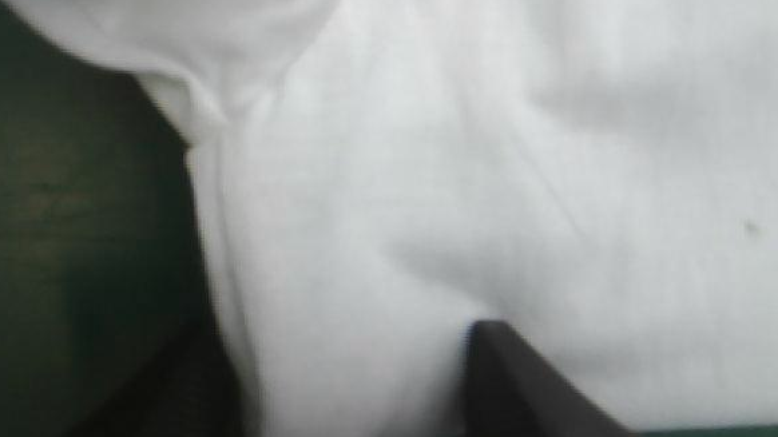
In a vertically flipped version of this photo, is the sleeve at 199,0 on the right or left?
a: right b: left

b: left

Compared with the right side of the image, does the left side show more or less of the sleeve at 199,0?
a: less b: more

b: more

